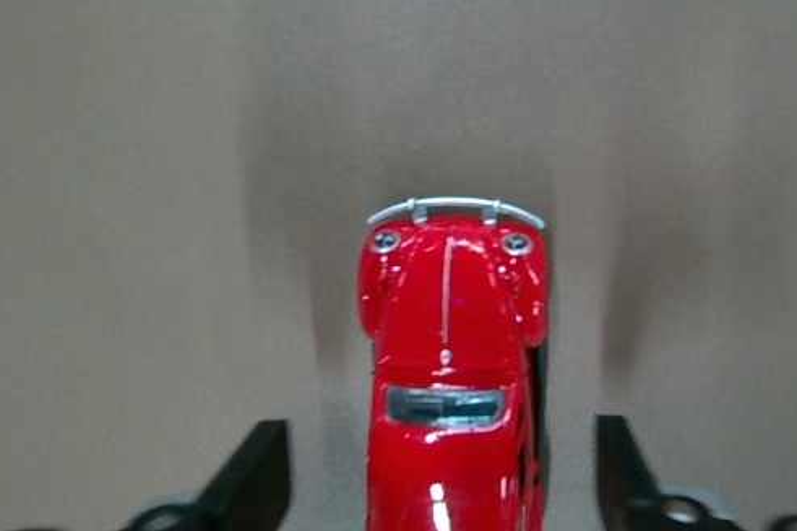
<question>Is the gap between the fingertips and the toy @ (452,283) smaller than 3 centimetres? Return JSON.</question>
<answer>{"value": false}</answer>
